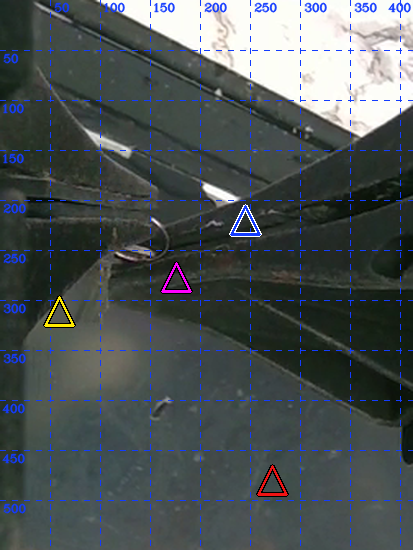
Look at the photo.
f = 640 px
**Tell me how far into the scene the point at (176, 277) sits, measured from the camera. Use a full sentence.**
Looking through the camera, the point at (176, 277) is about 14.7 centimeters away.

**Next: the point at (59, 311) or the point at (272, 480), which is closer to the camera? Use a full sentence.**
The nearer to the camera, of the point at (59, 311) and the point at (272, 480), is the point at (59, 311).

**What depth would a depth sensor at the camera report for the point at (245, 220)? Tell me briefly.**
The depth of the point at (245, 220) is 14.0 centimeters.

